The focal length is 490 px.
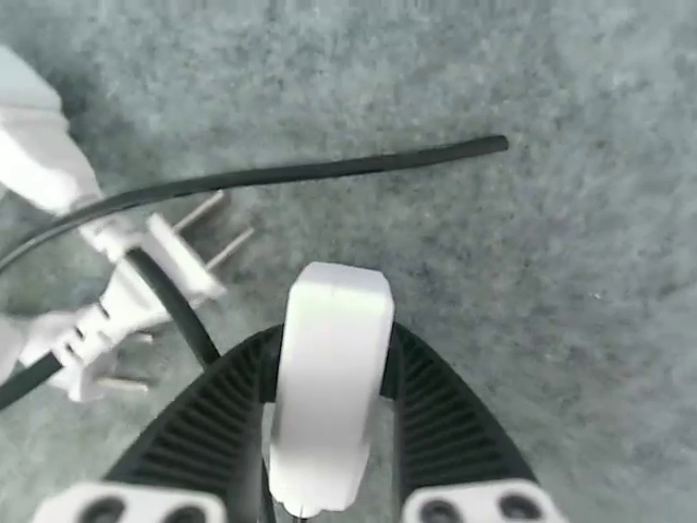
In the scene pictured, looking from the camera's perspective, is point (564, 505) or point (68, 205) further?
point (564, 505)

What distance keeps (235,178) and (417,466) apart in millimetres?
71

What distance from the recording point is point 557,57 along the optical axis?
0.382ft

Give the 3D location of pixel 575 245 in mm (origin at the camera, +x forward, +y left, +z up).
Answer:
(122, -54, 4)

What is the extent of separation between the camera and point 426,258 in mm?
124

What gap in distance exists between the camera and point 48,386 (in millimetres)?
134

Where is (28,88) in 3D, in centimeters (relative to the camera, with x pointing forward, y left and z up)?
(10.7, 7.2, 3.8)

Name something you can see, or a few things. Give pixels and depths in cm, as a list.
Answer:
- white outlet socket (328, 404): 10.7 cm

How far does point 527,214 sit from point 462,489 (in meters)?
0.070

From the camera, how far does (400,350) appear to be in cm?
11.5

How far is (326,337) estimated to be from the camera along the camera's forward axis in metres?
0.105

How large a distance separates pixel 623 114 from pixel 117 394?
14.8 cm

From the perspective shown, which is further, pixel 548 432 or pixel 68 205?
pixel 548 432

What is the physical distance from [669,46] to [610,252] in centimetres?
5.0

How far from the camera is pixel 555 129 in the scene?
11.9 cm

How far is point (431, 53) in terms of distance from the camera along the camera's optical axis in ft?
0.388

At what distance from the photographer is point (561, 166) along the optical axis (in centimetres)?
12.0
